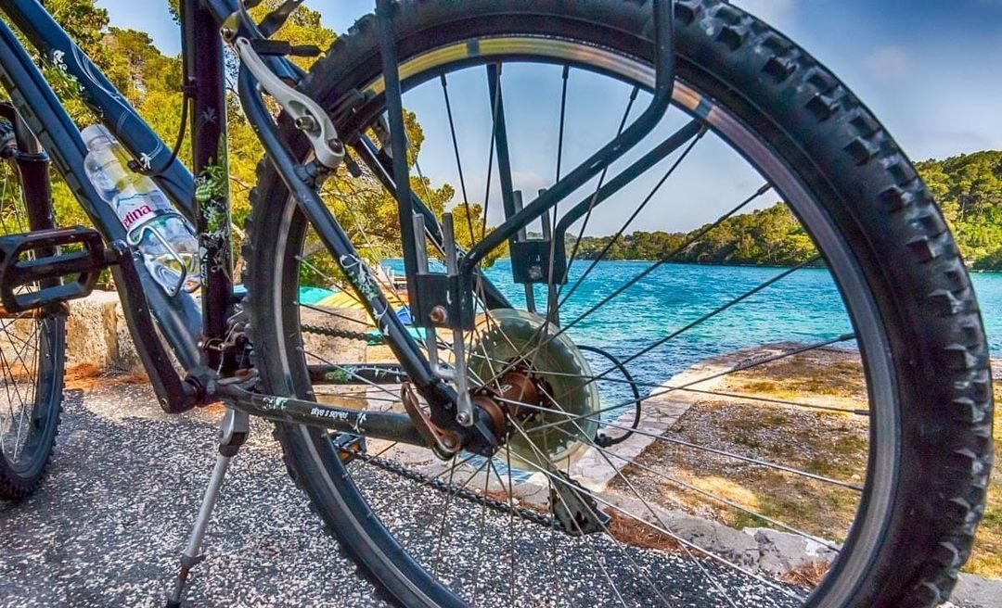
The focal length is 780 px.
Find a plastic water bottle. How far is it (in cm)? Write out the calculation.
Position in the image: (143, 212)
Opposite edges: (85, 128), (196, 288)
Size in the image = √((196 - 85)² + (288 - 128)²) = 195 px
Physical size ≈ 18.9 cm
Depth = focal length · physical size / size in the image = 780 · 18.9 / 195 = 75.6 cm
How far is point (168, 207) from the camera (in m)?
0.771
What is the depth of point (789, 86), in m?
0.451
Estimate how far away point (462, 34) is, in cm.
53.4
